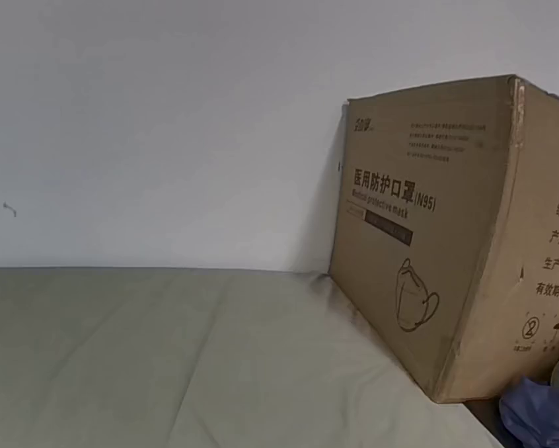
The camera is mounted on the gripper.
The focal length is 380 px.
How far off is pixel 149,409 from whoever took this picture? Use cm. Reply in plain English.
In this image, the depth of pixel 149,409 is roughly 41.9 centimeters.
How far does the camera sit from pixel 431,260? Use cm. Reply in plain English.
The camera sees pixel 431,260 at a depth of 62.3 centimeters.
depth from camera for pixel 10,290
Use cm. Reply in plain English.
Pixel 10,290 appears at a camera distance of 72.8 centimeters.
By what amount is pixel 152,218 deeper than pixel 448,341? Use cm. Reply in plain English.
Behind pixel 448,341, at a greater camera distance, sits pixel 152,218, by 44.6 centimeters.
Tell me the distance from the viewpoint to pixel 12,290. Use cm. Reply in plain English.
In this image, the depth of pixel 12,290 is roughly 72.8 centimeters.
